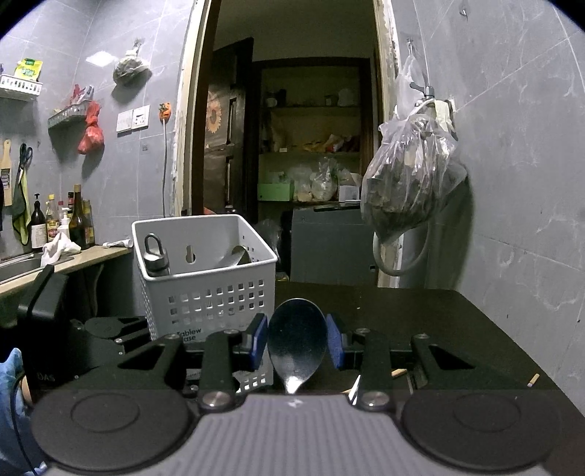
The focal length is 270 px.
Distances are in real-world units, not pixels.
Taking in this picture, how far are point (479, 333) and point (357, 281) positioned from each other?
85.7 cm

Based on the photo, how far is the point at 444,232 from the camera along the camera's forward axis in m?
0.648

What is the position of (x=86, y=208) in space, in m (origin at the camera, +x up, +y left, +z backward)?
(0.196, 0.897, -0.882)

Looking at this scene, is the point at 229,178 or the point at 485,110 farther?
the point at 229,178

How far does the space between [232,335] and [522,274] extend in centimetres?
43.6

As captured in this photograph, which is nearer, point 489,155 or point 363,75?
point 489,155

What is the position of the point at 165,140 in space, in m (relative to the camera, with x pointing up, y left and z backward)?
(0.411, 0.474, -0.828)

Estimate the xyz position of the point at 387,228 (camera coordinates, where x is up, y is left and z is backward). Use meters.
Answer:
(0.055, -0.188, -0.545)

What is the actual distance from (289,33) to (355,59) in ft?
1.790

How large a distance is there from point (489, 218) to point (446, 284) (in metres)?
0.245

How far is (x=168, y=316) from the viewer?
18.1 centimetres

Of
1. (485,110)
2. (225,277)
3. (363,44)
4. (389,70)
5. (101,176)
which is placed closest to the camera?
(225,277)

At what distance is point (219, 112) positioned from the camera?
1.527 meters

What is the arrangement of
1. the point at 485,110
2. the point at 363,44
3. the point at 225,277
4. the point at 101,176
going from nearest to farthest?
the point at 225,277 < the point at 485,110 < the point at 101,176 < the point at 363,44

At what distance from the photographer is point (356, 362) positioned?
0.304ft

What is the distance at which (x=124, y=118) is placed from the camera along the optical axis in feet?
2.695

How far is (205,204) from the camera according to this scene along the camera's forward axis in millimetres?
1628

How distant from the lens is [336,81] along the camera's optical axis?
5.885 feet

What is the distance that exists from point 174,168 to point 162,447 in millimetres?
966

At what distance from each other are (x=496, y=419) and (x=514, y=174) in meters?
0.463

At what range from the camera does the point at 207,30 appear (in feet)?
2.583

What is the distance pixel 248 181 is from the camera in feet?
5.671
